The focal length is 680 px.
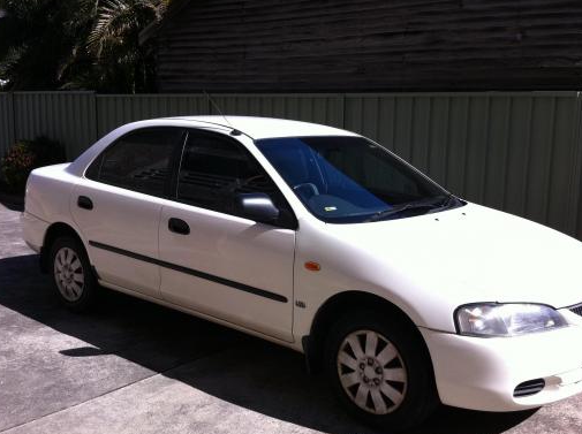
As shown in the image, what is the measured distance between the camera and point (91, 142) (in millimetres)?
11875

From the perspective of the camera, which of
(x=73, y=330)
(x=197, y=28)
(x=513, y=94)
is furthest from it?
(x=197, y=28)

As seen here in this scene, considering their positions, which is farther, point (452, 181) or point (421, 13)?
point (421, 13)

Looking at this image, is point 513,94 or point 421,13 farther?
point 421,13

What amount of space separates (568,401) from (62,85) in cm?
1421

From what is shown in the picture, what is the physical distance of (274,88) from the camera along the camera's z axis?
1112 centimetres

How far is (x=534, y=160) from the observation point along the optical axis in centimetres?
691

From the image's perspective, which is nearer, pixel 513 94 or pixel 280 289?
pixel 280 289

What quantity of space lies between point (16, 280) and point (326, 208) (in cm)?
398

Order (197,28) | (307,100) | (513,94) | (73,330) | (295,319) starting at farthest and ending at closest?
(197,28) → (307,100) → (513,94) → (73,330) → (295,319)

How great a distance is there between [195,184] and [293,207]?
36.5 inches

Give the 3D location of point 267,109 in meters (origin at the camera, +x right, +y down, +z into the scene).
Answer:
(-0.31, -1.44, 9.17)

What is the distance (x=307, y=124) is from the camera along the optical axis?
5100 mm

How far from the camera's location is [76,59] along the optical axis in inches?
603

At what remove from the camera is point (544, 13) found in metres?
8.16

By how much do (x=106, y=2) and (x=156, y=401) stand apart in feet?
38.2

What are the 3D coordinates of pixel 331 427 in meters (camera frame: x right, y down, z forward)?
(0.23, 1.18, 3.79)

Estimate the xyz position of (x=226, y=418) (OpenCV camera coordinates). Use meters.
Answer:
(-0.37, 1.16, 3.89)

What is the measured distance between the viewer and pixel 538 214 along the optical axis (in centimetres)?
693

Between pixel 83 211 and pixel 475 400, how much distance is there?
11.0 ft

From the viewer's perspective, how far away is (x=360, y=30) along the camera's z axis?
392 inches

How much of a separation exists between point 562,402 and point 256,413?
1.90 meters

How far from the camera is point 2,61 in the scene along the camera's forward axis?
16237 mm
